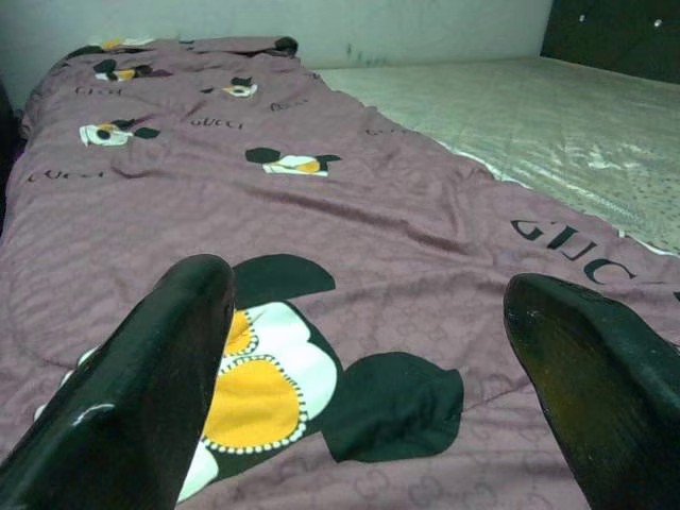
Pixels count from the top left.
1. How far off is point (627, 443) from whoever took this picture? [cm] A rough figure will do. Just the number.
6
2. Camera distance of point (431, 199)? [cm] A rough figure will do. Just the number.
55
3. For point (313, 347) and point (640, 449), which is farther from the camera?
point (313, 347)
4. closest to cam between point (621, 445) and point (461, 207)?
point (621, 445)
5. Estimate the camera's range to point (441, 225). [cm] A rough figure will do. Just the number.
49
